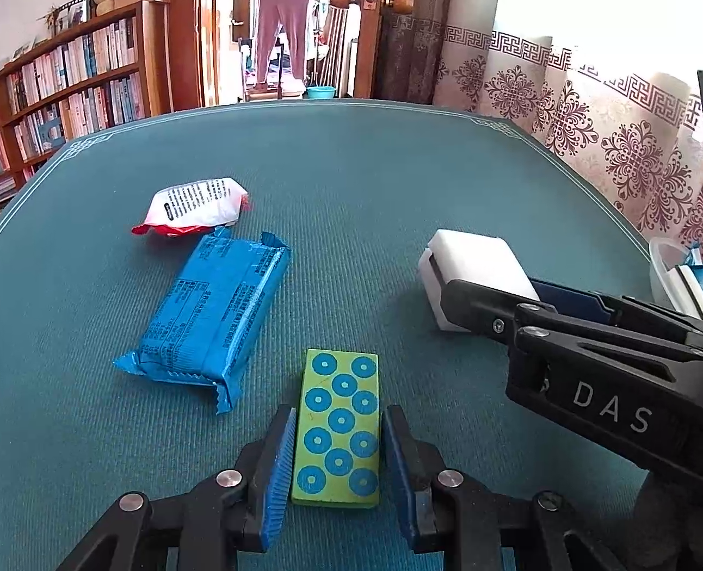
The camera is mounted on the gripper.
Q1. How far from the camera would you say the blue snack packet @ 210,310 is?
A1. 0.130 metres

Q2. Could you figure out which of the teal table mat @ 395,174 and the spot at 487,407 is farther away?
A2. The teal table mat @ 395,174

Q3. Tell me how far it is between the blue snack packet @ 210,310 and the teal table mat @ 395,174.
A3. 0.211 metres

Q4. Which one is deeper in the image, the spot at 147,454 or the spot at 574,526?
A4. The spot at 147,454

